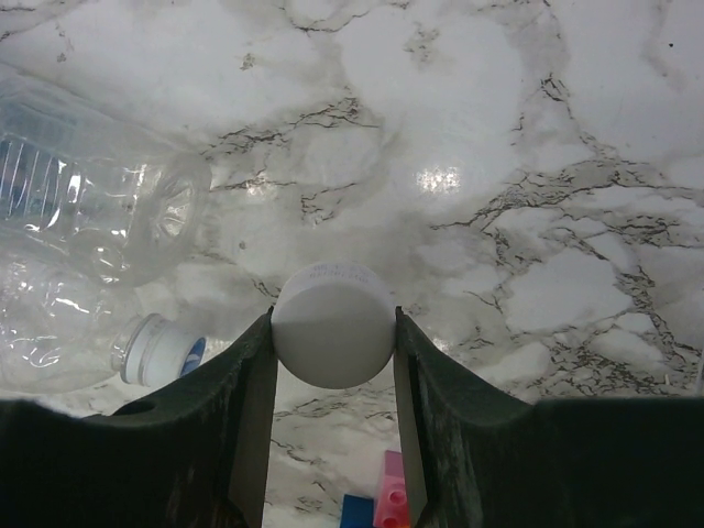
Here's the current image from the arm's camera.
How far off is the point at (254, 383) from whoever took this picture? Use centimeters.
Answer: 10.7 centimeters
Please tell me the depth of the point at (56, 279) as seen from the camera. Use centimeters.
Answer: 22.4 centimeters
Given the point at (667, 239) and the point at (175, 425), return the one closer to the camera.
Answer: The point at (175, 425)
